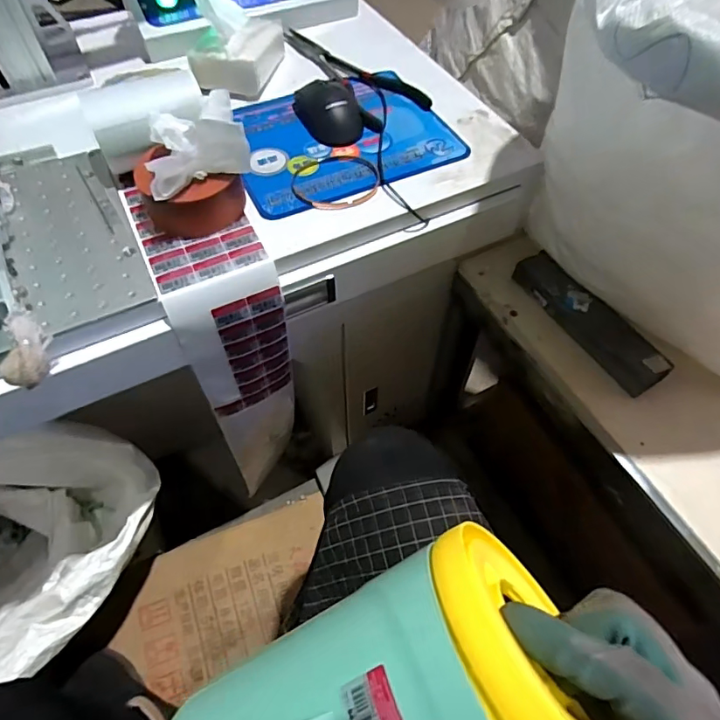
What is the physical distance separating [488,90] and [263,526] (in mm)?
843

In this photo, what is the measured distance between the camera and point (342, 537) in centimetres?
43.5

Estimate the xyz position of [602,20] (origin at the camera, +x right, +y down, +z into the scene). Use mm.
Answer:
(172, -240, 352)

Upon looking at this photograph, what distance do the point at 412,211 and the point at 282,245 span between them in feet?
0.462

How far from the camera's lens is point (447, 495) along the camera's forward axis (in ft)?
1.404

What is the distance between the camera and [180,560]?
0.838 m

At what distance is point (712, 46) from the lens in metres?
0.300

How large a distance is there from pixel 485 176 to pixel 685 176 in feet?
0.724

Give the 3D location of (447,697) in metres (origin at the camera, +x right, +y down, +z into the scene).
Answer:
(0.038, 0.145, 0.214)

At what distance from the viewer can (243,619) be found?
792 millimetres

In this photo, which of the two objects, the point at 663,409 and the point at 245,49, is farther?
the point at 245,49

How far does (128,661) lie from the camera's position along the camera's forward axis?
748 mm

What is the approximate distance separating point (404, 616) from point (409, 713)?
38 mm

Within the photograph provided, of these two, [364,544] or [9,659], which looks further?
[9,659]

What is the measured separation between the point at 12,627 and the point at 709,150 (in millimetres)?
860

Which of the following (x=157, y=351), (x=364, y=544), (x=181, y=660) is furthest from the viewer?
(x=181, y=660)

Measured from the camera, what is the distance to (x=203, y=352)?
1.666 feet

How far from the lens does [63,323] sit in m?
0.430

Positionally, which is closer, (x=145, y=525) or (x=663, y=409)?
(x=663, y=409)

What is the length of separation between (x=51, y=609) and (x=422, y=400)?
63.7 cm

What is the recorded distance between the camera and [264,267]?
48.0cm

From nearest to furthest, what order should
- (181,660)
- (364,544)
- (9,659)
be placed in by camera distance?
1. (364,544)
2. (9,659)
3. (181,660)

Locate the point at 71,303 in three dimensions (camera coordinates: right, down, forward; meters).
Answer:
(-0.256, -0.050, 0.441)
